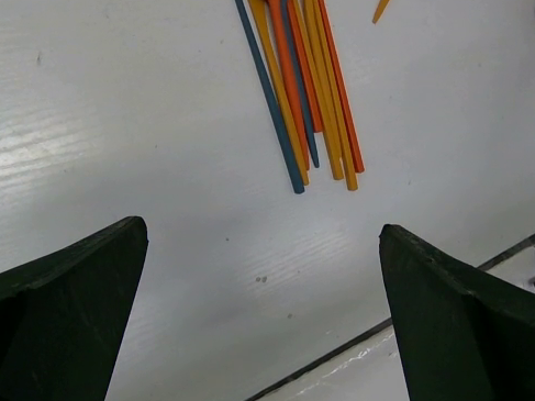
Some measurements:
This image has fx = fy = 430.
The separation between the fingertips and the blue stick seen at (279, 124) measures 19.0 centimeters.
